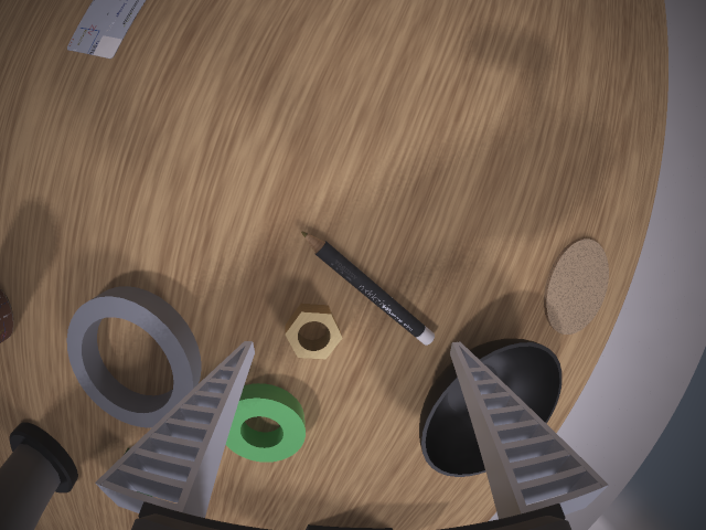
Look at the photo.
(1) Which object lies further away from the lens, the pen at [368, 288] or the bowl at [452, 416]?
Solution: The bowl.
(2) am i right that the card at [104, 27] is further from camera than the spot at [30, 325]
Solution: No.
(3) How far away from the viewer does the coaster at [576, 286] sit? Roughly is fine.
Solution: 25 centimetres.
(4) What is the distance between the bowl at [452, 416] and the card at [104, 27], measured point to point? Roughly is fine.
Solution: 42 centimetres.
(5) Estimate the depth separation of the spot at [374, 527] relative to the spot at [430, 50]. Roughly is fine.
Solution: 9 centimetres.
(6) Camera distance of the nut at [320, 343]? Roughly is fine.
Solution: 21 centimetres.
